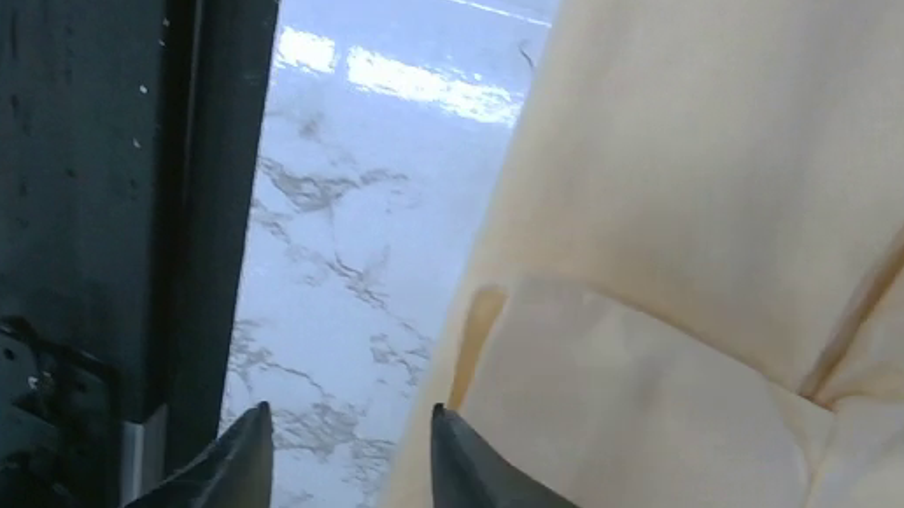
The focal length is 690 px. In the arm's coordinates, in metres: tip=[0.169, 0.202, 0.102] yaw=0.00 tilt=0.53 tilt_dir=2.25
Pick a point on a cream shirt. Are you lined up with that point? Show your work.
Cream shirt: pixel (678, 368)
Spot straight below the gripper: (449, 277)
Error right in the picture ≈ 0.072 m
Error up in the picture ≈ -0.013 m
Picture right, in the arm's axes = (cos(yaw), sin(yaw)) = (cos(0.00), sin(0.00)) = (1.000, 0.000)
Picture up, in the arm's axes = (-sin(yaw), cos(yaw)) = (0.000, 1.000)
Move = error right × picture right + error up × picture up = 0.072 × (1.000, 0.000) + (-0.013) × (0.000, 1.000) = (0.072, -0.013) m
Goal = tip + move = (0.169, 0.202) + (0.072, -0.013) = (0.241, 0.189) m
Length of the move = √(0.072² + (-0.013)²) = 0.073 m
Lined up (within 0.02 m)? 0.073 ≥ 0.02, so no
